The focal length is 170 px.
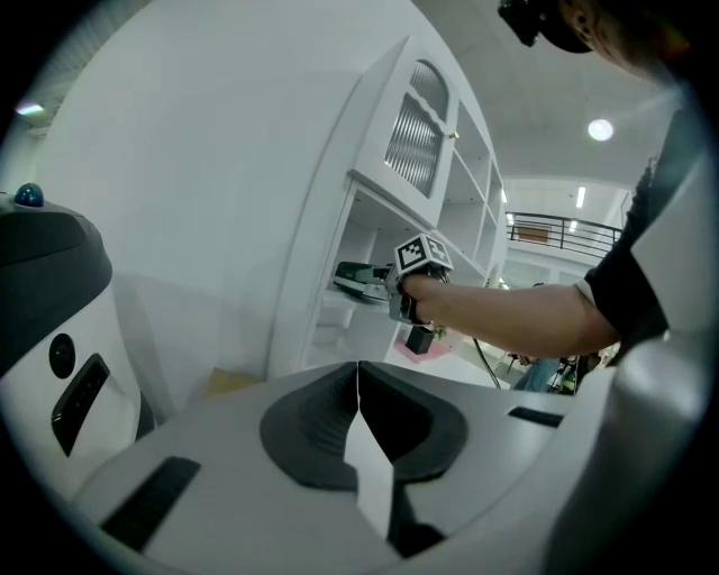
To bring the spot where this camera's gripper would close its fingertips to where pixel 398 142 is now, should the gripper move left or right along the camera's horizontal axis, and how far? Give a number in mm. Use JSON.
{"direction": "right", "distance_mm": 85}

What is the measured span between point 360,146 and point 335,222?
16.0cm

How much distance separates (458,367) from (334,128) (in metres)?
1.17

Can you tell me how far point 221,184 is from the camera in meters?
0.35

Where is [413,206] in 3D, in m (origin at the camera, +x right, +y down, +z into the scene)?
(0.139, -0.194, 0.382)

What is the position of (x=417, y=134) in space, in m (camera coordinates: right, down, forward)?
(0.154, -0.389, 0.335)

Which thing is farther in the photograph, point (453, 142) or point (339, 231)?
point (453, 142)

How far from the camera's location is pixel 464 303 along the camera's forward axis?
22.6cm

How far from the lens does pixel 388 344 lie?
50.4cm

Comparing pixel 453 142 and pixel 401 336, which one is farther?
pixel 401 336

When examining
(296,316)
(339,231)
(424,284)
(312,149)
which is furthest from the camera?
(312,149)

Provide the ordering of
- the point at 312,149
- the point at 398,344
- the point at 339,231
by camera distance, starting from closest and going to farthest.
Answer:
the point at 339,231
the point at 312,149
the point at 398,344

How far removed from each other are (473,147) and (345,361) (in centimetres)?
118.6

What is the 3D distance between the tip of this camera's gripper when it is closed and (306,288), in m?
0.26

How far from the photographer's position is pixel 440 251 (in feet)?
0.97

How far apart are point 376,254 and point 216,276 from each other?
53.4 cm

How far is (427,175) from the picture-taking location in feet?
1.28

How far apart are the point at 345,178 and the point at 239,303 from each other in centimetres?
45.7

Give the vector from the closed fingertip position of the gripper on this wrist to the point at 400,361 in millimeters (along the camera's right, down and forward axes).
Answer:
(182, 283, 589)

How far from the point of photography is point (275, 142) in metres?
0.39

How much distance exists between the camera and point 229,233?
1.308 ft

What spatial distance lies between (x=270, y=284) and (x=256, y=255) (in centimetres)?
9.8

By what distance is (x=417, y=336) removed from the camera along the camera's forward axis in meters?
0.80

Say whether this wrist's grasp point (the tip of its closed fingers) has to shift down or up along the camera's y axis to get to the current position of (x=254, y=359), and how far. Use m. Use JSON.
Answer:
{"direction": "down", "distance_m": 0.209}

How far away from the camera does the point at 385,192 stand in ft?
1.09

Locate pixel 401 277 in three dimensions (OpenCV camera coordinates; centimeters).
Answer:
(8.0, -1.3, 29.9)

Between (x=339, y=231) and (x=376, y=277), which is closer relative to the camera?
(x=339, y=231)
